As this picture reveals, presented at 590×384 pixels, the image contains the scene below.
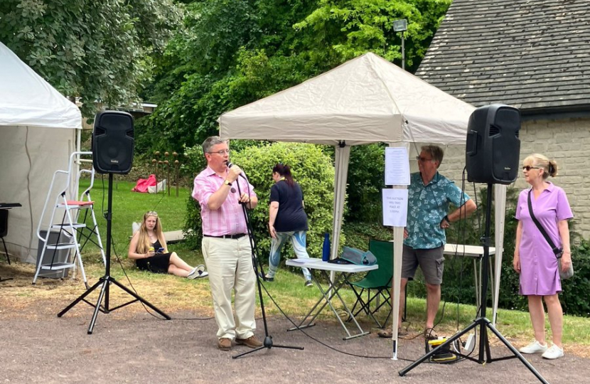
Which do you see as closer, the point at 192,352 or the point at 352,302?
the point at 192,352

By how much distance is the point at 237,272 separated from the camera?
6.40 meters

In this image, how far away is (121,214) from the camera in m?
18.4

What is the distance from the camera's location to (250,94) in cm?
2166

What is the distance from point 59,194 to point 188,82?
14.8m

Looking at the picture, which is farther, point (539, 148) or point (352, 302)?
point (539, 148)

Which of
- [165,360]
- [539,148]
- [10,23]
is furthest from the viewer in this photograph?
[539,148]

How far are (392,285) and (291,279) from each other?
3881mm

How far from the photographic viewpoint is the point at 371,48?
20422 mm

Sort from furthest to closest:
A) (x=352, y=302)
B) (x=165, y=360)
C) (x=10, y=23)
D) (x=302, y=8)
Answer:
(x=302, y=8) → (x=10, y=23) → (x=352, y=302) → (x=165, y=360)

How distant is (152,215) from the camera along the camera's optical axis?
10.9m

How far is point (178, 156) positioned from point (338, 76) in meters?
20.0

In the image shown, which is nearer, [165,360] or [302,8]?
[165,360]

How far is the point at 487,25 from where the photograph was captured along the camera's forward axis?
16844 millimetres

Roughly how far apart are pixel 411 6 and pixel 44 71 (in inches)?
471

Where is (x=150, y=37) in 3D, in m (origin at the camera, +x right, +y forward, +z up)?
(-2.71, 14.16, 2.89)

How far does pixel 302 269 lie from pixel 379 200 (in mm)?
6928

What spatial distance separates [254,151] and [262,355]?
7.31 metres

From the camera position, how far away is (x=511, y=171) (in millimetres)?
5957

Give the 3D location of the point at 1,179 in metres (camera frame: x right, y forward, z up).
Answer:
(-4.43, 11.44, 0.19)

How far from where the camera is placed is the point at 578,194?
1421 centimetres

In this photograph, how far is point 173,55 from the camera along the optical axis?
26.7m

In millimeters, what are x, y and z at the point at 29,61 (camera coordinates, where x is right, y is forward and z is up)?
(-3929, 11203, 1930)
